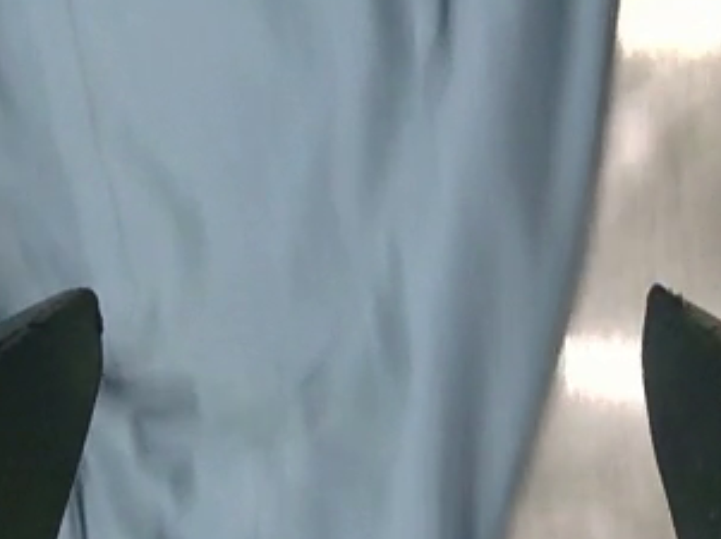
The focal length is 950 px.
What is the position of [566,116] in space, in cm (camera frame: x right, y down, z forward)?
(5.9, -4.4, 26.3)

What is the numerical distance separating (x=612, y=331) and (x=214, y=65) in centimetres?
17.0

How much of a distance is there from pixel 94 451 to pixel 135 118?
0.499ft

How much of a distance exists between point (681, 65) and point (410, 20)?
0.086 meters

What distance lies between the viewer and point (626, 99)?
0.252 meters

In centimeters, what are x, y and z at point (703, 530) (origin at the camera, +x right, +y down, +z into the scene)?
(4.3, 3.3, 11.8)

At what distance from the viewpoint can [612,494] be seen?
283 millimetres

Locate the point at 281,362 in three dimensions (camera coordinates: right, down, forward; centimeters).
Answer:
(-2.8, 3.3, 34.4)

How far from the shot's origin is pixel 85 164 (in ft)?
1.294

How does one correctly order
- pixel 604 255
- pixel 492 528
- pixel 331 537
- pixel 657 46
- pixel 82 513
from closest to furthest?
pixel 657 46, pixel 604 255, pixel 492 528, pixel 331 537, pixel 82 513

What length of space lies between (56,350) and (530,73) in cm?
17.5

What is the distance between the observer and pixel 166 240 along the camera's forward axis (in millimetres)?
374

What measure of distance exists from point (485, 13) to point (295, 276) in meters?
0.117

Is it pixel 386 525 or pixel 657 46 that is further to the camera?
pixel 386 525

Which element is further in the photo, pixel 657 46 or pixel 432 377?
pixel 432 377

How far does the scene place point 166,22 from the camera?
0.349 meters

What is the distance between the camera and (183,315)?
1.228ft

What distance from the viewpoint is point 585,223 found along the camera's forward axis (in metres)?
0.268

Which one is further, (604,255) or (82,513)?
(82,513)

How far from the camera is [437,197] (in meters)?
0.295

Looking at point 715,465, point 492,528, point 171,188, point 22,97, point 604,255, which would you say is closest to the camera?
point 715,465

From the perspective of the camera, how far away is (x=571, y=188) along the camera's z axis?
0.267 m

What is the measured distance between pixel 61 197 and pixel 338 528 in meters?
0.186
